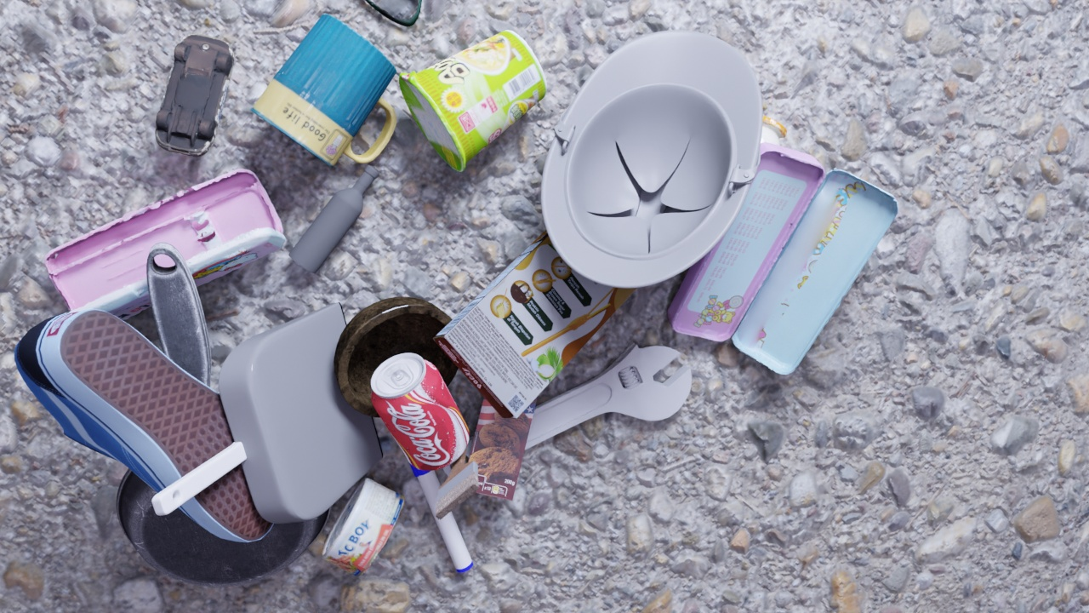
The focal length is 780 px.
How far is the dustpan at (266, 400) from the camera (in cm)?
65.2
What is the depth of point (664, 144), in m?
0.681
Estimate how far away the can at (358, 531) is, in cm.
75.0
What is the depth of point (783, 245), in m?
0.737
